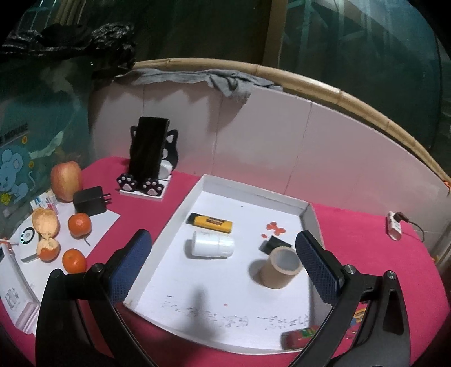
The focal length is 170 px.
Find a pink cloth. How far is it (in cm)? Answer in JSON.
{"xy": [357, 238], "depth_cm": 31.7}
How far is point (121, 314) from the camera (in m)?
0.140
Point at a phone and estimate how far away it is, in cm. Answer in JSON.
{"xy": [148, 143], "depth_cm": 33.4}
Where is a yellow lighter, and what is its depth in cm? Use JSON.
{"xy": [196, 219], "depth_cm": 29.2}
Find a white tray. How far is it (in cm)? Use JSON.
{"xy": [210, 302], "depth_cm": 18.6}
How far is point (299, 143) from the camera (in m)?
0.362
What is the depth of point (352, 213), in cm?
40.7
